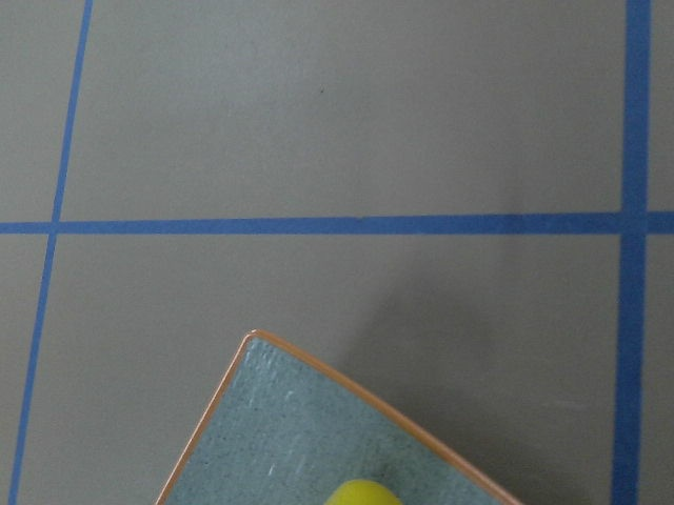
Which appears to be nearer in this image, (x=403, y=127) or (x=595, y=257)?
(x=595, y=257)

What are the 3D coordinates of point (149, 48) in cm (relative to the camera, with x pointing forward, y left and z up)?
(37.8, 14.5, 16.0)

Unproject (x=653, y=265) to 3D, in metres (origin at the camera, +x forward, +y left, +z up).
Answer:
(0.213, -0.138, -0.005)

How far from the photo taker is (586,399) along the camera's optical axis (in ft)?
0.714

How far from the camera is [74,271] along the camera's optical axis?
384 mm

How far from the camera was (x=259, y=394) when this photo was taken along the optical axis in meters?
0.225

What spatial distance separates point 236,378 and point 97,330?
189 millimetres

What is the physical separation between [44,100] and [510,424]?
0.451 meters

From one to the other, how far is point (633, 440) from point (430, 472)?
0.092m

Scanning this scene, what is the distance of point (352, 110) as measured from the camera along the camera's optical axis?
0.290m

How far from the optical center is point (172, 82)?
362mm

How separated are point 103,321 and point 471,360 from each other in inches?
10.53

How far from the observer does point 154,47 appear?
376mm

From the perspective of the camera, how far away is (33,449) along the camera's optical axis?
0.378 m

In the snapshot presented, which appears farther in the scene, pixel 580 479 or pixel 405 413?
pixel 405 413

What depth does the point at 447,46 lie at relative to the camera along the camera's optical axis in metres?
0.268

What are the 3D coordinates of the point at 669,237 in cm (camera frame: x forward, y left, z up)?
(21.1, -14.4, 0.8)

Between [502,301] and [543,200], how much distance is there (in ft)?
0.173

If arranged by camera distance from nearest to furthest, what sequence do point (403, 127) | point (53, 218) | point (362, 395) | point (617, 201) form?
point (362, 395) → point (617, 201) → point (403, 127) → point (53, 218)

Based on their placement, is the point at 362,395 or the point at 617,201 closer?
the point at 362,395

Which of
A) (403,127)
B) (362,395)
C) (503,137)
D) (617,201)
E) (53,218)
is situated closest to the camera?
(362,395)

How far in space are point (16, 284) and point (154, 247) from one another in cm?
16.1

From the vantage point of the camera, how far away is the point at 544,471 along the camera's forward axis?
0.726 feet
